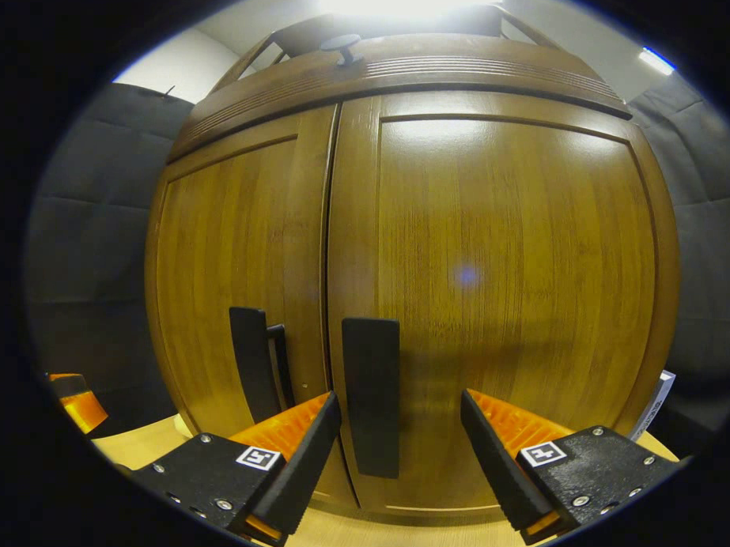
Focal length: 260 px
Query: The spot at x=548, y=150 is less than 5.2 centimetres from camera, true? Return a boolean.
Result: False
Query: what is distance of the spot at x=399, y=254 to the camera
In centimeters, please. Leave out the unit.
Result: 15.3
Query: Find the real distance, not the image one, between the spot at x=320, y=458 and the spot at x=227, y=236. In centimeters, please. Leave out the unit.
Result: 20.0
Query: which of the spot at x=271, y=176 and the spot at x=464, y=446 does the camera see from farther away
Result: spot at x=271, y=176
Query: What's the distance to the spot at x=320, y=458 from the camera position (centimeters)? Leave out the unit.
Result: 9.0
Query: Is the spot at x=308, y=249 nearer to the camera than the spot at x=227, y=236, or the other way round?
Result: spot at x=308, y=249
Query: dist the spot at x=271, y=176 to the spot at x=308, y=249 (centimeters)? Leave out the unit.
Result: 8.2
